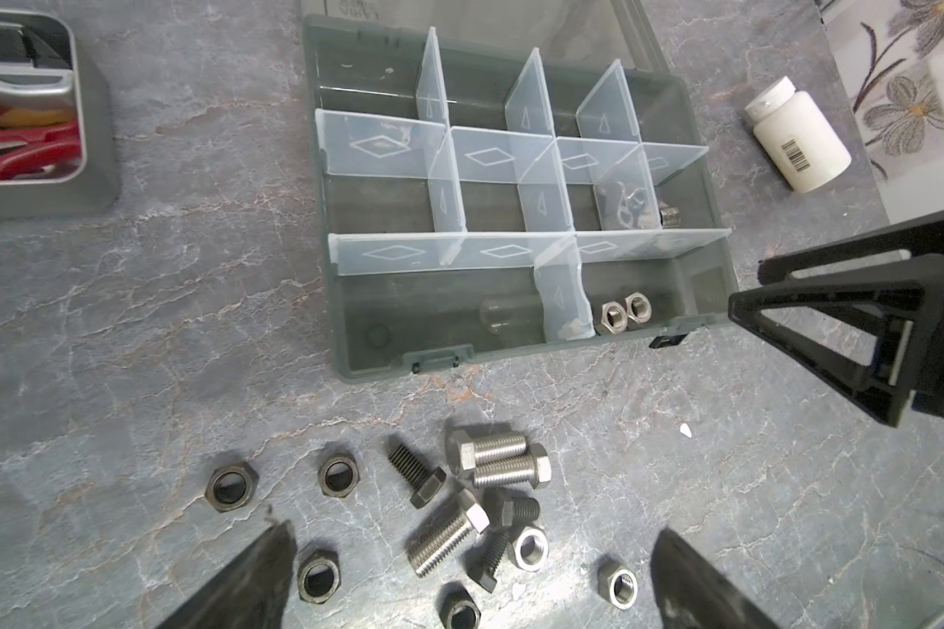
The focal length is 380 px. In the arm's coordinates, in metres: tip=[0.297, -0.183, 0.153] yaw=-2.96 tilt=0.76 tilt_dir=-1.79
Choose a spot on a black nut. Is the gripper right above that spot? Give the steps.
Black nut: at (461, 615)
Going straight down, the gripper lands at: (385, 473)
Gap right in the picture ≈ 0.047 m
Gap up in the picture ≈ -0.077 m
Picture right, in the arm's axes = (cos(yaw), sin(yaw)) = (cos(-2.96), sin(-2.96)) = (-0.984, -0.181)
Picture up, in the arm's axes = (-sin(yaw), cos(yaw)) = (0.181, -0.984)
Move = gap right · picture right + gap up · picture up = 0.047 · (-0.984, -0.181) + (-0.077) · (0.181, -0.984) = (-0.060, 0.067) m
Goal = tip + move = (0.297, -0.183) + (-0.060, 0.067) = (0.237, -0.116) m
Distance to move = √((-0.060)² + 0.067²) = 0.090 m
Lined up (within 0.02 m)? 0.090 ≥ 0.02, so no
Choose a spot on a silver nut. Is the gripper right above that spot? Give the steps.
Silver nut: at (618, 585)
Going straight down, the gripper lands at: (385, 473)
Gap right in the picture ≈ 0.163 m
Gap up in the picture ≈ -0.077 m
Picture right, in the arm's axes = (cos(yaw), sin(yaw)) = (cos(-2.96), sin(-2.96)) = (-0.984, -0.181)
Picture up, in the arm's axes = (-sin(yaw), cos(yaw)) = (0.181, -0.984)
Move = gap right · picture right + gap up · picture up = 0.163 · (-0.984, -0.181) + (-0.077) · (0.181, -0.984) = (-0.174, 0.046) m
Goal = tip + move = (0.297, -0.183) + (-0.174, 0.046) = (0.123, -0.137) m
Distance to move = √((-0.174)² + 0.046²) = 0.180 m
Lined up (within 0.02 m)? 0.180 ≥ 0.02, so no
